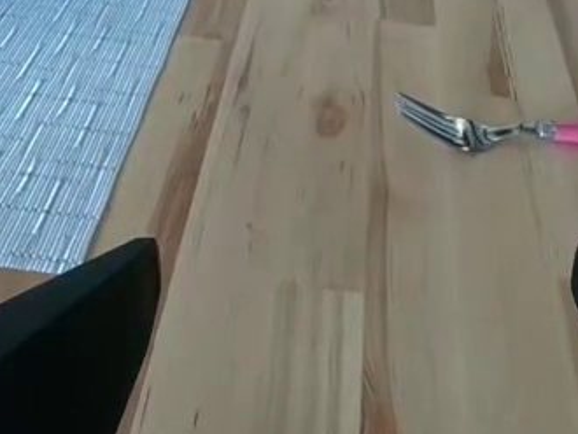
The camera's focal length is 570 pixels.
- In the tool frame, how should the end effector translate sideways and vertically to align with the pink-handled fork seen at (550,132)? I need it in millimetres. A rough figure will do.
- 123 mm right, 37 mm down
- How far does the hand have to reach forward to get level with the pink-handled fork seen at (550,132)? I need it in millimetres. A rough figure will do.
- 230 mm
